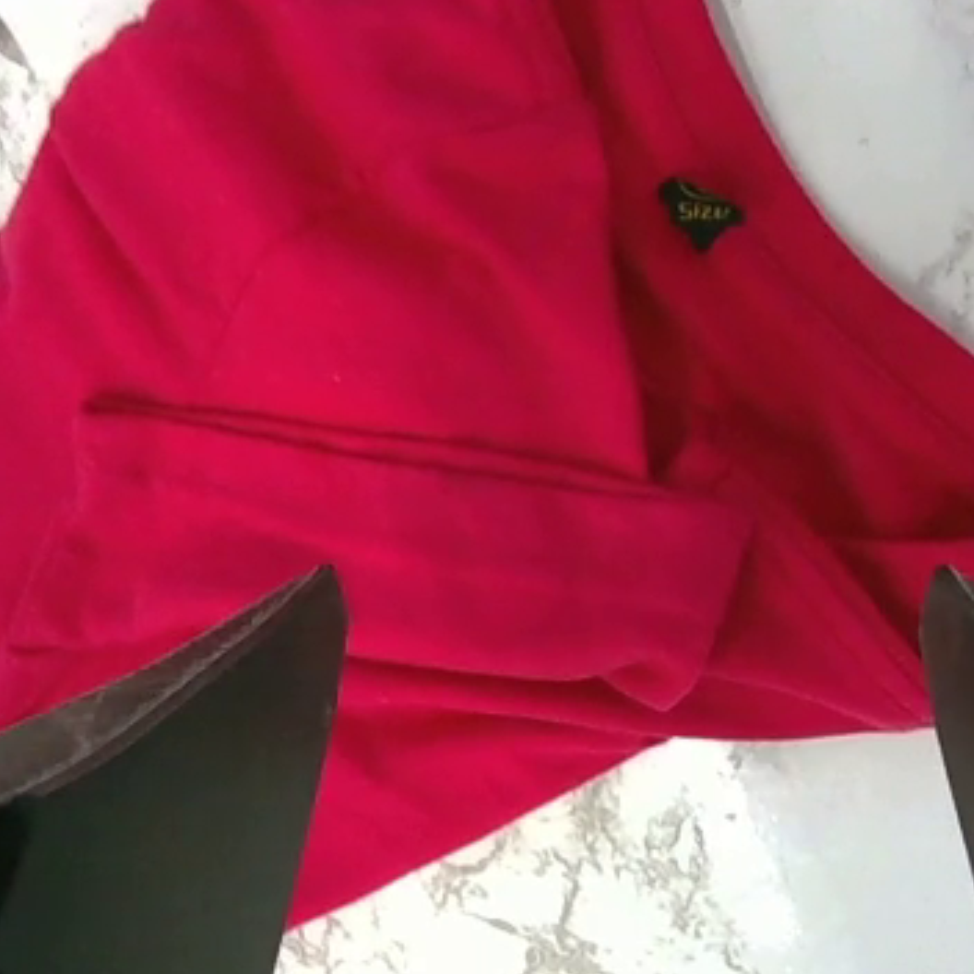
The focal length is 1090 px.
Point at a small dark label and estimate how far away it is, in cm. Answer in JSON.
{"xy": [698, 214], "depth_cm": 21.7}
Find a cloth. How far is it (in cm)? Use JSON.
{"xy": [344, 289], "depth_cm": 24.2}
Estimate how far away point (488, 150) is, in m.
0.229
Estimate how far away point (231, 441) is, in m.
0.258
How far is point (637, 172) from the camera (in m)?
0.224
